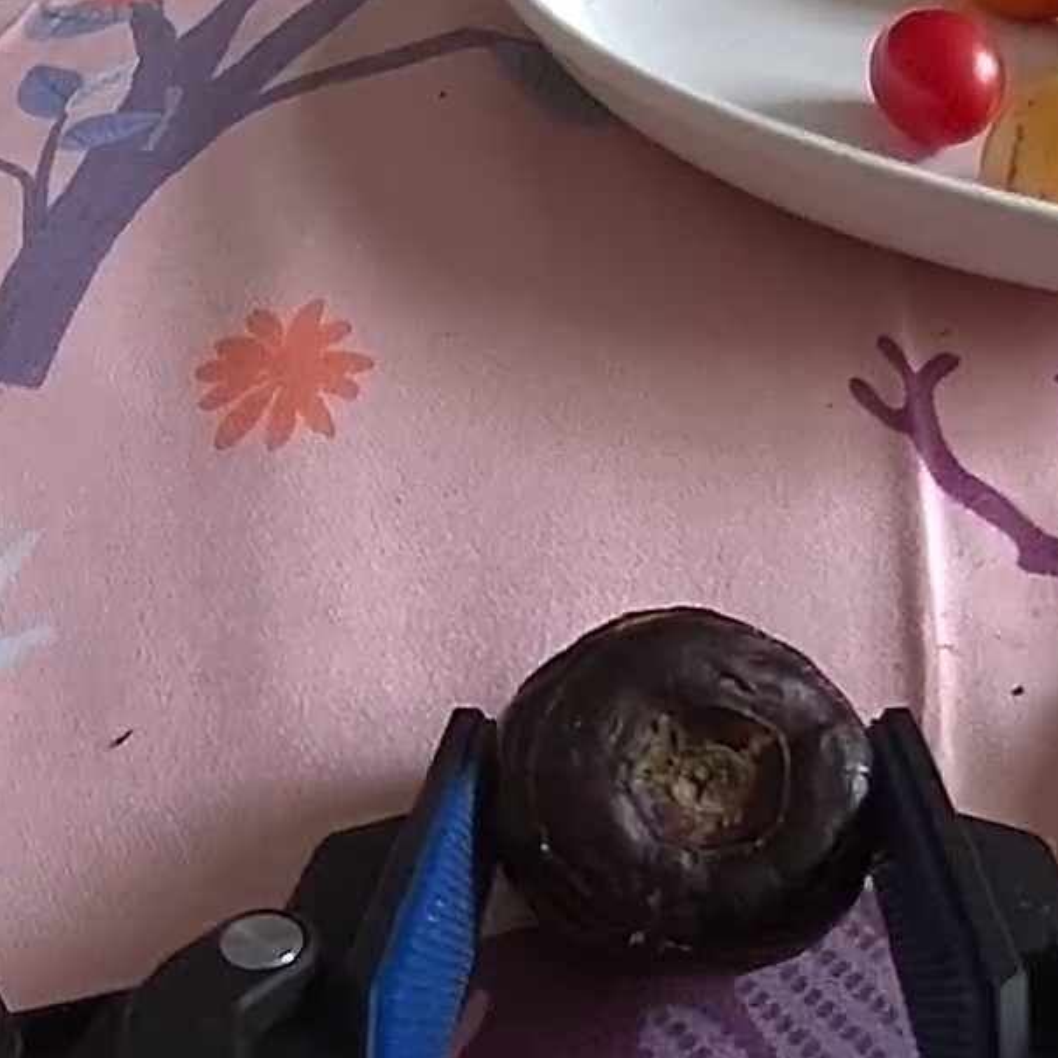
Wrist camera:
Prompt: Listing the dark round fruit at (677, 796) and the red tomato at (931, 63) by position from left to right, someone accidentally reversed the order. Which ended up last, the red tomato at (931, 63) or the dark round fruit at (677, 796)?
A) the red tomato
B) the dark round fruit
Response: B

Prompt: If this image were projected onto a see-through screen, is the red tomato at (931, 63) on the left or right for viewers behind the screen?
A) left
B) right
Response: A

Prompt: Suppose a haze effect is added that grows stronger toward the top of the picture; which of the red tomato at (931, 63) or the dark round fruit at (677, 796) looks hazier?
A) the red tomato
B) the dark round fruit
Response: A

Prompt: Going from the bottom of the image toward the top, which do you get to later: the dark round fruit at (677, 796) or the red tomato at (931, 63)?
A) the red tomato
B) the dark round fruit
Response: A

